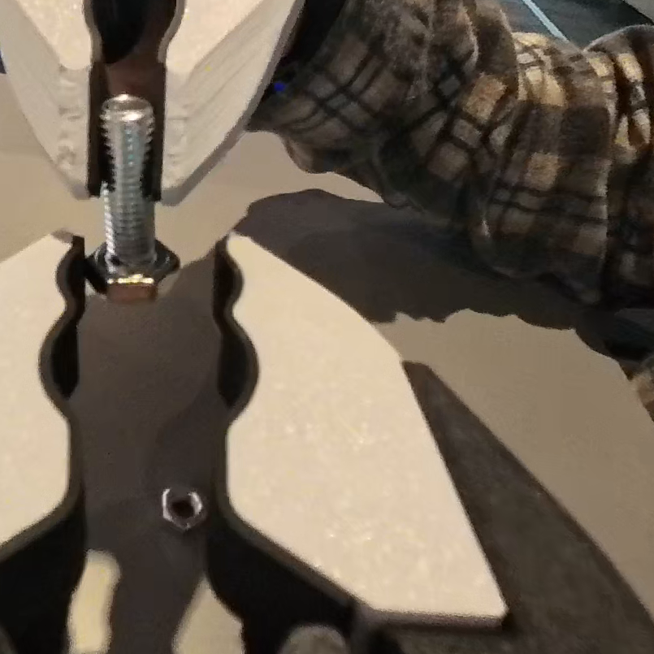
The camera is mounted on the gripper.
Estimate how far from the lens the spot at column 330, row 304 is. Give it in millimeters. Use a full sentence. The distance from the camera to the spot at column 330, row 304 is 109 millimeters.
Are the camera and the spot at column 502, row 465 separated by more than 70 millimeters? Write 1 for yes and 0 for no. 1
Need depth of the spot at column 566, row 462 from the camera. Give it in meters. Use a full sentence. The camera is separated from the spot at column 566, row 462 by 0.341 meters.
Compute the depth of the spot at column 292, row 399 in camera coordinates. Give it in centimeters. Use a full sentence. The z-distance from the camera to the spot at column 292, row 399 is 8.9 centimeters.
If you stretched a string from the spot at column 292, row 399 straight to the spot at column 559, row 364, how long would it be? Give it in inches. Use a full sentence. The spot at column 292, row 399 and the spot at column 559, row 364 are 12.6 inches apart.
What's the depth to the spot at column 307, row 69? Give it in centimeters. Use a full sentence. In this image, the depth of the spot at column 307, row 69 is roughly 25.9 centimeters.
